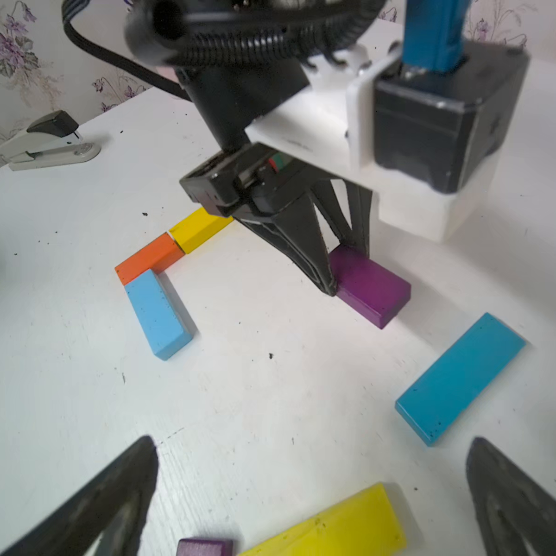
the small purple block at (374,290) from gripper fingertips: 12.3 centimetres
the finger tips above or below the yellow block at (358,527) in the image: above
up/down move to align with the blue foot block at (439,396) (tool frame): down: 6.3 centimetres
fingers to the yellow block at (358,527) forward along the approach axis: 3.2 centimetres
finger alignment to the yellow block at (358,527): right: 2.9 centimetres and down: 10.1 centimetres
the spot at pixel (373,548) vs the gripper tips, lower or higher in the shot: lower
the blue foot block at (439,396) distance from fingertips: 13.4 centimetres
